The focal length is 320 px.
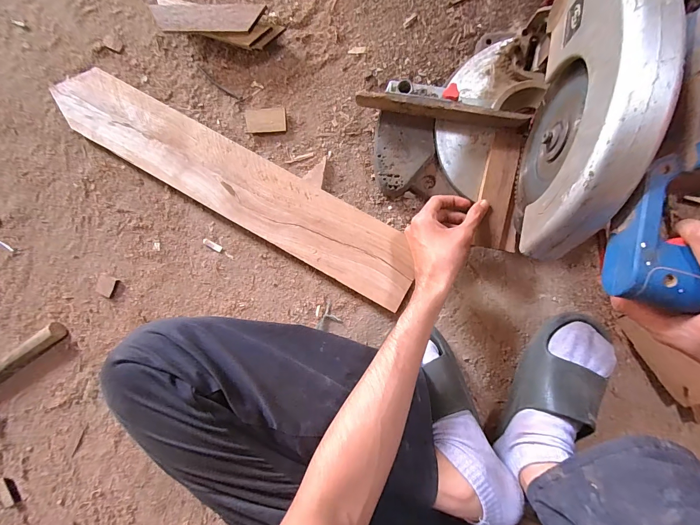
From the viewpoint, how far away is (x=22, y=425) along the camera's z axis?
0.614m

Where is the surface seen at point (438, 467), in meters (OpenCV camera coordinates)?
(0.101, 0.236, 0.373)

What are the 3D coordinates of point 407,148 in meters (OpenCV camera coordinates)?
(0.078, -0.155, 0.442)

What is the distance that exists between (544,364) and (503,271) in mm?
137

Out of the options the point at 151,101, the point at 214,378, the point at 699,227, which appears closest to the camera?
the point at 699,227

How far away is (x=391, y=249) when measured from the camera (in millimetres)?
481

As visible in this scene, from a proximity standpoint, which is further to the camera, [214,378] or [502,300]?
[502,300]

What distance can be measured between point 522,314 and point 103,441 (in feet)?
2.470

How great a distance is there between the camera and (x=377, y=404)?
0.324 metres

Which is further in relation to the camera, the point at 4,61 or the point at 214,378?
the point at 4,61

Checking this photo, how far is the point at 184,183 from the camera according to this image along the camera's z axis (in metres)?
0.518

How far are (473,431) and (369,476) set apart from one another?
0.173 meters

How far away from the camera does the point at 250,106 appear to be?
508 millimetres

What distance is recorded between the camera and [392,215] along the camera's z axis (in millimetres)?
493

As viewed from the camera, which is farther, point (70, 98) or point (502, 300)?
point (70, 98)

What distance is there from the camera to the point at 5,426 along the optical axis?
0.618 metres

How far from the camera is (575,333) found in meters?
0.434

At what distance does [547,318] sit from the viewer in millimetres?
476

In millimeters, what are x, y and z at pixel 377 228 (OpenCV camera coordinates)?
(40, -50, 483)

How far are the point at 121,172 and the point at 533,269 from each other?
67.1cm

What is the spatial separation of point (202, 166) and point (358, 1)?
34.1 cm

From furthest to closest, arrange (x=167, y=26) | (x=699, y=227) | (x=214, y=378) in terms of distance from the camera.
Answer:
(x=167, y=26)
(x=214, y=378)
(x=699, y=227)

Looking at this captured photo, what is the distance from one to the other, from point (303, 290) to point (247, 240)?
0.124 meters
